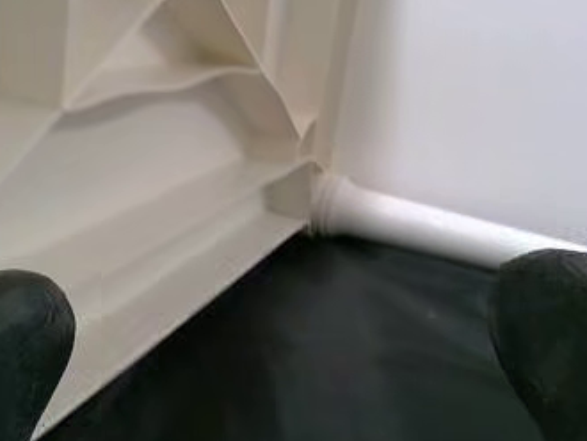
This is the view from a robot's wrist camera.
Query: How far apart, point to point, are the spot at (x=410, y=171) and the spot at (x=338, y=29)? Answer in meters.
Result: 0.119 meters
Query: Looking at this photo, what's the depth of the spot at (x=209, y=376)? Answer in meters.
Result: 0.377 meters
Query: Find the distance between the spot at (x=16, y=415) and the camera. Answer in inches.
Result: 3.1 inches
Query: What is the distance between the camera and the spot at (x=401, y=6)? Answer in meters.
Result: 0.519 meters
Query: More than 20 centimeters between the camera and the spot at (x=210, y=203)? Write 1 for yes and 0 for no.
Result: 1
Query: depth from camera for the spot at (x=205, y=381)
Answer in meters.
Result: 0.370 meters
